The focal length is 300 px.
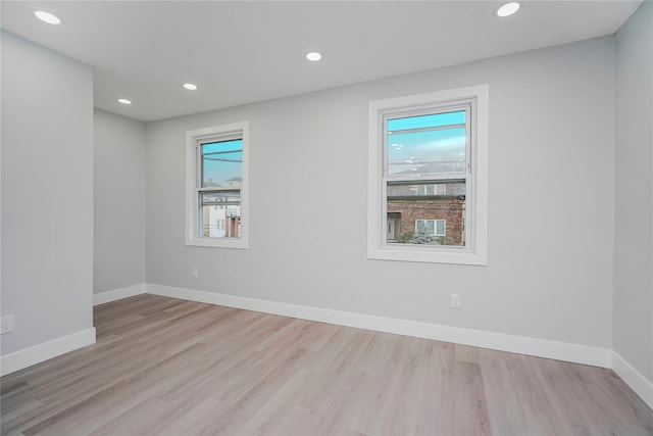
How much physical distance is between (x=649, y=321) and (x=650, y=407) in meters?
0.51

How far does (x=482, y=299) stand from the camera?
2.61 m

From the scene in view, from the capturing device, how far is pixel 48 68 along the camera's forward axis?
95.3 inches

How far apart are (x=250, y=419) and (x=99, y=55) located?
305cm

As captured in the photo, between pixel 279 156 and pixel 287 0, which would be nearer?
pixel 287 0

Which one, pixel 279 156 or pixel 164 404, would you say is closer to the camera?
pixel 164 404

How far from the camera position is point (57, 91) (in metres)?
2.48

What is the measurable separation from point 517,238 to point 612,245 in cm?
61

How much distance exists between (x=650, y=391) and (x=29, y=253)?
4.35m

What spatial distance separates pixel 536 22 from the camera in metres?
2.08

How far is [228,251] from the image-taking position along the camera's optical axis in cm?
382

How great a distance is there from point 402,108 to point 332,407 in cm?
260

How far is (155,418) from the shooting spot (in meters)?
1.71

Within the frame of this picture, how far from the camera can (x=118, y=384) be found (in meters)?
2.05

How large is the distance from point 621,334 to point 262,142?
12.0ft

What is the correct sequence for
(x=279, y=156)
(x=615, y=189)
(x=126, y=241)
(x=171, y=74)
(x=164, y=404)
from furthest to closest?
(x=126, y=241), (x=279, y=156), (x=171, y=74), (x=615, y=189), (x=164, y=404)

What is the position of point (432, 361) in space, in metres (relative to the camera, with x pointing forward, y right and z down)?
(2.36, 0.84, 1.14)

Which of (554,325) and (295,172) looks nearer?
(554,325)

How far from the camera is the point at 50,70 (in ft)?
7.99

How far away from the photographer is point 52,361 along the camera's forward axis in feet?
7.73

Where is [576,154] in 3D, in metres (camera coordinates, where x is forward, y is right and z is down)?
(2.33, 1.96, -0.49)

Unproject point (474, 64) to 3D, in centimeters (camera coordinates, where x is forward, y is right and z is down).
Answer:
(262, 131, -135)

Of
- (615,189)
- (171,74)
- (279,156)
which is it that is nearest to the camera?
(615,189)
